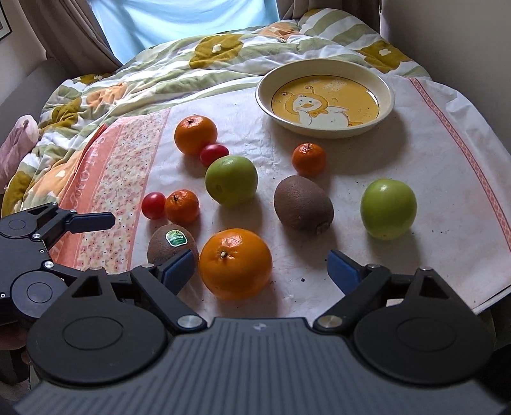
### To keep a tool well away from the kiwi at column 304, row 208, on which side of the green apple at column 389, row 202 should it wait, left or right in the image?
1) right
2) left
1) right

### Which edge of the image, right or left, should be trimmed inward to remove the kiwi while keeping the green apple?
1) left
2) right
1) left

